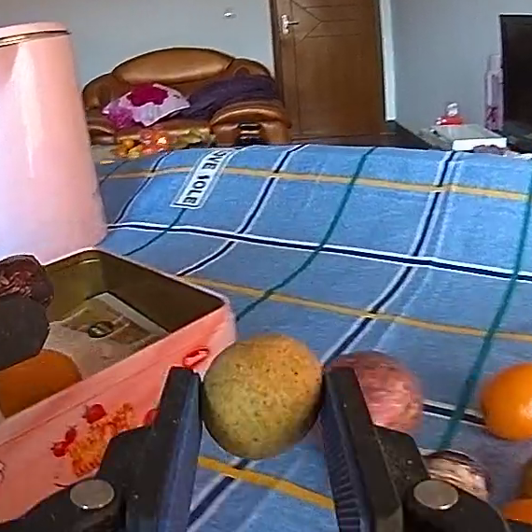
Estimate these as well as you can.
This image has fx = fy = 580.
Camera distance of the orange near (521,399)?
23.0 centimeters
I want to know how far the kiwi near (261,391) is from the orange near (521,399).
17.3 centimeters
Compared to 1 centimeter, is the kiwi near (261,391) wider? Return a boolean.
true
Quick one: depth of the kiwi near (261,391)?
10.9 centimeters
